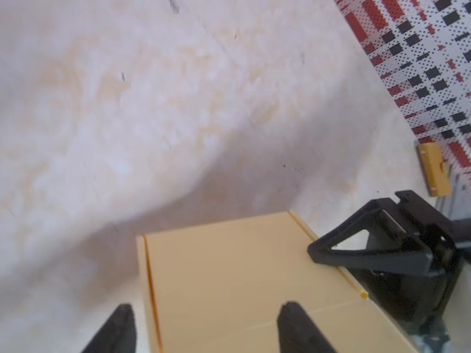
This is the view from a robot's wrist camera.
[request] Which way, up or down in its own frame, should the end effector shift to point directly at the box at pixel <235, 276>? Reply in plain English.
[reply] Move down.
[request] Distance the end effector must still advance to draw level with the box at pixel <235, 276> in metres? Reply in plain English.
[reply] About 0.095 m along the axis.
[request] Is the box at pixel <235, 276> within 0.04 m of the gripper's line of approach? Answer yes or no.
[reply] No
